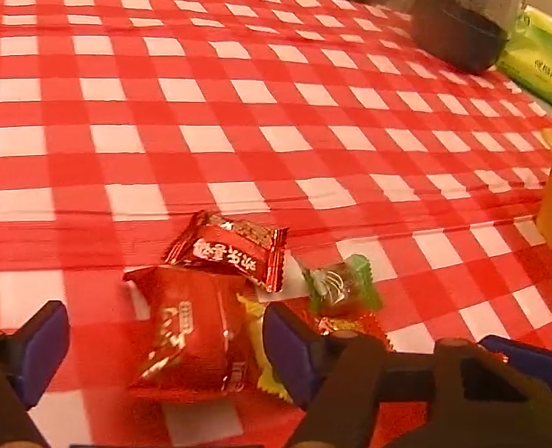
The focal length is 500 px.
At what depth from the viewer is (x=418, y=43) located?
0.57 meters

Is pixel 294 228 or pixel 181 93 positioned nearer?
pixel 294 228

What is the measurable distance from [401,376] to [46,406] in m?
0.13

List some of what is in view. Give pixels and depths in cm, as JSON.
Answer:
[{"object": "big red snack packet", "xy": [194, 346], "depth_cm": 16.6}, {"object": "green-wrapped candy", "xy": [339, 285], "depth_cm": 22.8}]

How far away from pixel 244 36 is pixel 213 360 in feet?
1.07

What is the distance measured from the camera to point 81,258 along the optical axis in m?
0.20

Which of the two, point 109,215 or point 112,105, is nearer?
point 109,215

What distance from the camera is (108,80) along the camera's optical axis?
315mm

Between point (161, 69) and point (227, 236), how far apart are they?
175 millimetres

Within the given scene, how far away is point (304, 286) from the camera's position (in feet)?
0.78

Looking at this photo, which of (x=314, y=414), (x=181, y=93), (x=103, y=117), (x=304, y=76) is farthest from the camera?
(x=304, y=76)

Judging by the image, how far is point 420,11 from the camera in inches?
21.76

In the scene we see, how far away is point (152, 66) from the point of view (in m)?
0.34

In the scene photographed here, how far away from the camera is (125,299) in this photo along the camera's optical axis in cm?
19.9

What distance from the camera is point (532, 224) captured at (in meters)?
0.35

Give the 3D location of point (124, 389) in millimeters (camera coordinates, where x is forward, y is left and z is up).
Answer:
(172, 54, -62)

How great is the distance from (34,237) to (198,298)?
0.08 meters

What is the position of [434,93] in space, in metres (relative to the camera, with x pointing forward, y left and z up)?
(0.469, -0.161, 0.124)
